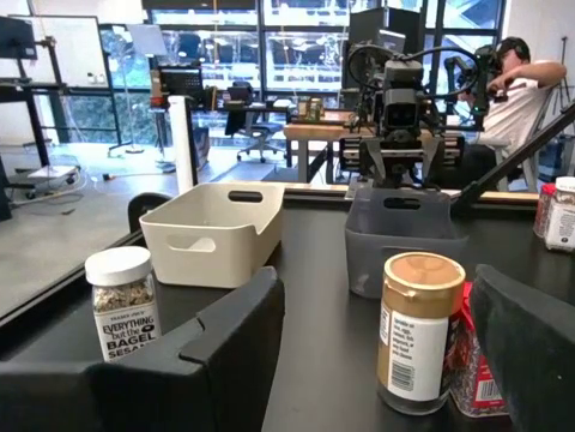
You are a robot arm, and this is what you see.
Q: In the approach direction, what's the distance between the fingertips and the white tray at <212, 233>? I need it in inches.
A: 13.1
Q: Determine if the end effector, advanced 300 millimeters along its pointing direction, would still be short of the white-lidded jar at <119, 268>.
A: no
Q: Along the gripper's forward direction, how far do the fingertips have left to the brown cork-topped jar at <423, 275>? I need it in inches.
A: 6.5
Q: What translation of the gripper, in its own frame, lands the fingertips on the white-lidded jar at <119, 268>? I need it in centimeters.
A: 19.9 left / 9.5 down / 19.7 forward
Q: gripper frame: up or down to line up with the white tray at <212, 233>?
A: down
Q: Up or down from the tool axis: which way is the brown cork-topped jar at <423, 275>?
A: down
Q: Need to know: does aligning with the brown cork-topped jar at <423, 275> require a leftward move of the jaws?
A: no
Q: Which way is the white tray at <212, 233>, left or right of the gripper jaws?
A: left
